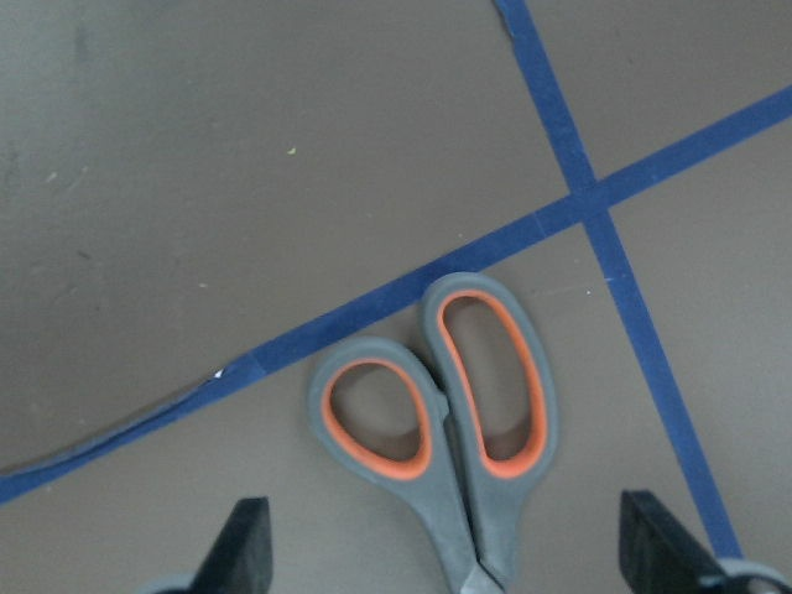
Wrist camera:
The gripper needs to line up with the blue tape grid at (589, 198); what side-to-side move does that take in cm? right 5.1 centimetres
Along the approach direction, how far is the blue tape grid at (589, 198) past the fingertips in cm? 4.0 centimetres
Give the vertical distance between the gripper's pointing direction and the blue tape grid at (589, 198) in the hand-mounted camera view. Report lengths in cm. up 8.8 centimetres
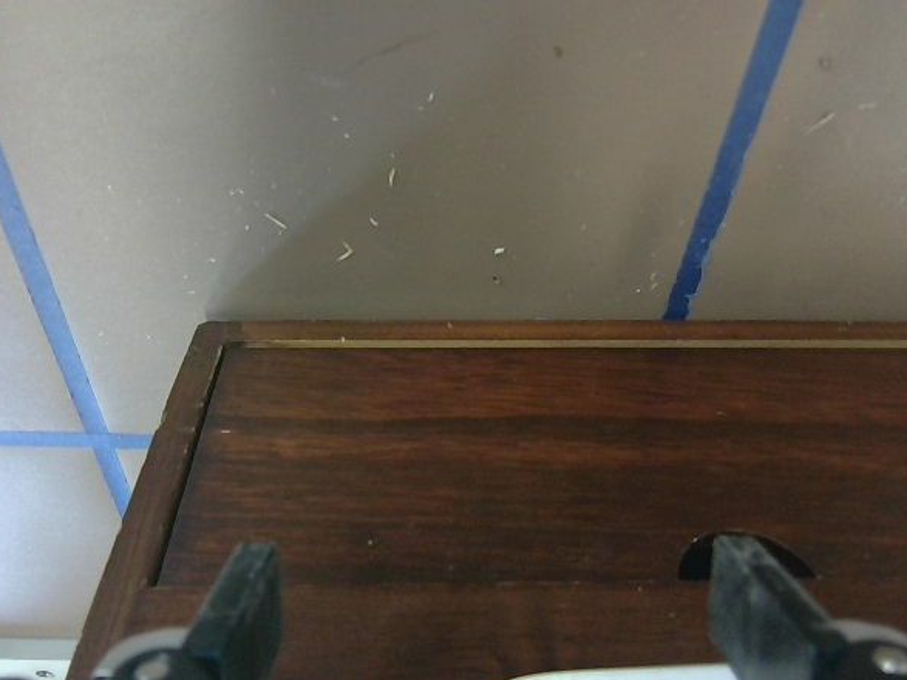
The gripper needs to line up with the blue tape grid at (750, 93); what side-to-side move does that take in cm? right 8.1 centimetres
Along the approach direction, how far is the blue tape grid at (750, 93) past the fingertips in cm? 8.7 centimetres
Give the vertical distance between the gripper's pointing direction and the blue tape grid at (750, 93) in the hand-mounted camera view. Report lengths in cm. up 10.8 centimetres
